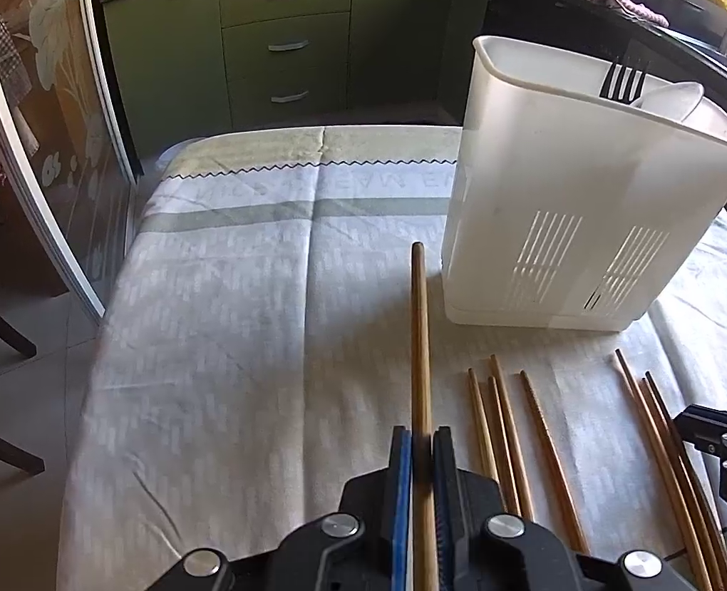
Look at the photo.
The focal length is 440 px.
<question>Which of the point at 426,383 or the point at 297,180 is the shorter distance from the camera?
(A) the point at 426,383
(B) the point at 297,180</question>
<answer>(A)</answer>
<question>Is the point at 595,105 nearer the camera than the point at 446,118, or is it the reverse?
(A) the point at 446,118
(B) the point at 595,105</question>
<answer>(B)</answer>
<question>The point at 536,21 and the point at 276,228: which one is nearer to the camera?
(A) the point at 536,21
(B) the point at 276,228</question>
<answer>(B)</answer>
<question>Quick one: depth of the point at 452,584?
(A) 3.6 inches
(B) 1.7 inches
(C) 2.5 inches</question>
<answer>(C)</answer>
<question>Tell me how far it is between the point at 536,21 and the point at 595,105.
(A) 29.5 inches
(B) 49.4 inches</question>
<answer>(B)</answer>
